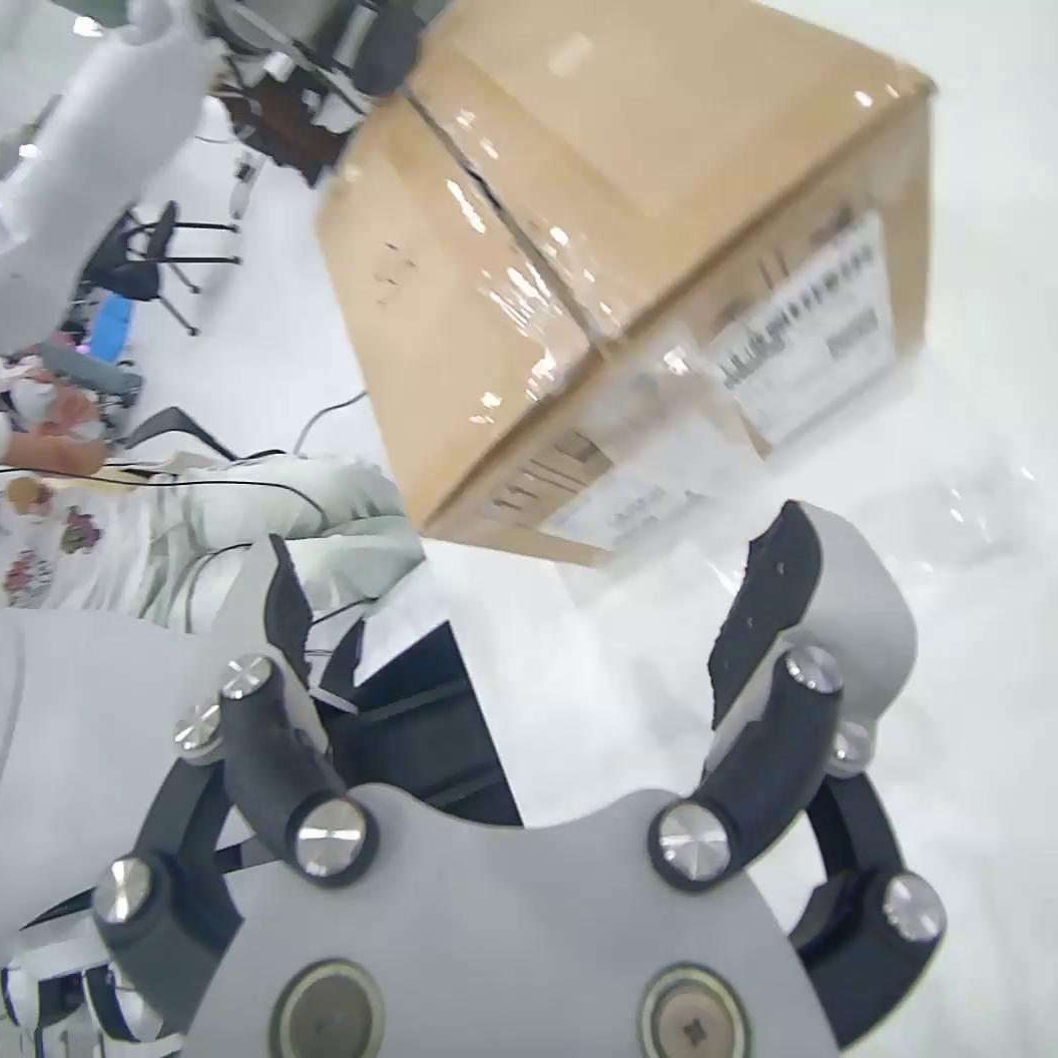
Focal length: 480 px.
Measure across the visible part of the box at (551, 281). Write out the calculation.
Actual size ≈ 33.1 cm
Endpoints: (333, 281), (926, 281)
Size in pixels = 926 − 333 = 593 px
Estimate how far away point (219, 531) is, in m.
0.854
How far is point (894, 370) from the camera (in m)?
0.253
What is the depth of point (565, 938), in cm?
4.9
